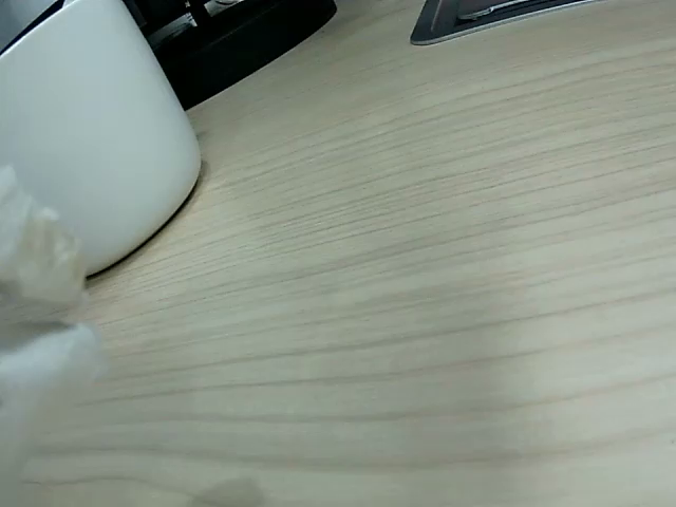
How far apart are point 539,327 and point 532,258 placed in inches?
0.69

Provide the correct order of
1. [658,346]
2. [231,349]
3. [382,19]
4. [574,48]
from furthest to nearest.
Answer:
[382,19] > [574,48] > [231,349] > [658,346]

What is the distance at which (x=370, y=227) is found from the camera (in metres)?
0.140

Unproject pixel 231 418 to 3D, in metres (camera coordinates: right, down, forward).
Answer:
(-0.025, 0.028, 0.110)

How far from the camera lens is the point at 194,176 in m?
0.213

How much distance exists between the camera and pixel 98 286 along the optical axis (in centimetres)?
19.2

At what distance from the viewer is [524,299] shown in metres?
0.101

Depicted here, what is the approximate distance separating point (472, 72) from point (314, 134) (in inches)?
2.21

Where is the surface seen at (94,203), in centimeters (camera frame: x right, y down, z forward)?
(-8.4, -2.0, 17.6)

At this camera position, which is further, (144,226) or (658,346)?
(144,226)

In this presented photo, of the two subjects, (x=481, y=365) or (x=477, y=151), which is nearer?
(x=481, y=365)

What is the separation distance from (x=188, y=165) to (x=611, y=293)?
0.518 ft

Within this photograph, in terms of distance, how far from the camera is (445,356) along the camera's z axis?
0.099 meters

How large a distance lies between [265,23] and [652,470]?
0.314 metres

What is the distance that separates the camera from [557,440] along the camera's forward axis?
0.077 m

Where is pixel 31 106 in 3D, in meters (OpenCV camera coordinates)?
(-0.096, -0.046, 0.148)

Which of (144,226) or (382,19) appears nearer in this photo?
(144,226)

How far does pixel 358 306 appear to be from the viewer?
0.393ft

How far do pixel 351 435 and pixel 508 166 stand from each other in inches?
2.80

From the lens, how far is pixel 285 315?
0.129 metres

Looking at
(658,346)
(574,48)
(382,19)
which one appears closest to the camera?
(658,346)

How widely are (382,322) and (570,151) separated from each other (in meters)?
0.056

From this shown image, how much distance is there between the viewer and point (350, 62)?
25.5 centimetres
